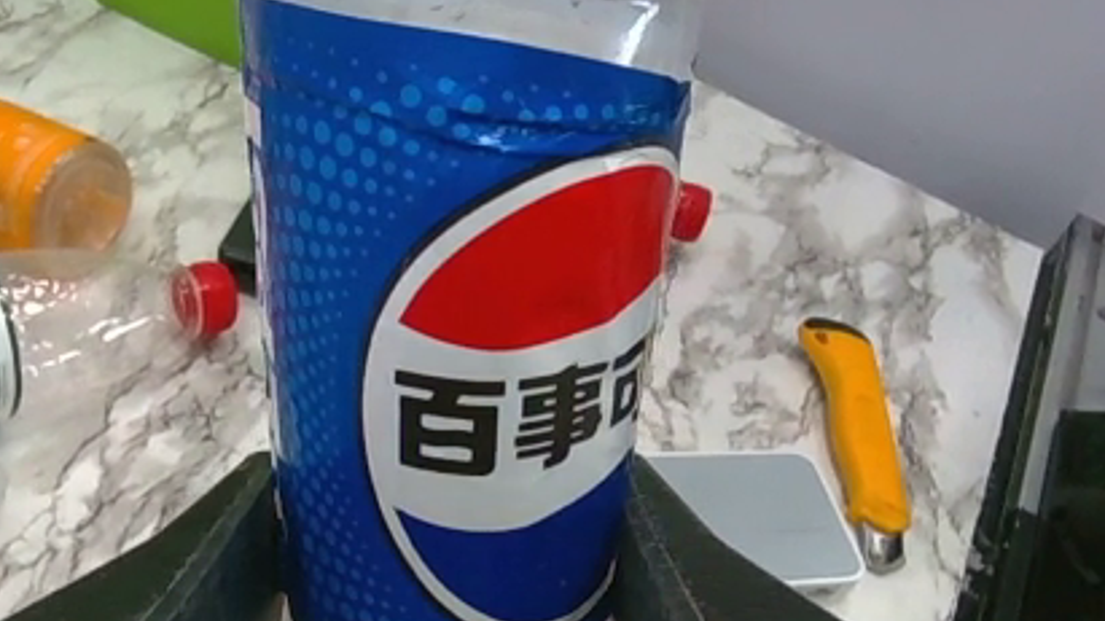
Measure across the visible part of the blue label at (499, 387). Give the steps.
True span ≈ 4.1 cm
Edge pixels: (269, 355), (634, 406)
Apparent span = sqrt((634 - 269)^2 + (406 - 355)^2) = 369 px
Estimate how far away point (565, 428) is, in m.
0.111
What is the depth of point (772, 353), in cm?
56.4
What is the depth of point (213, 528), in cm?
11.3
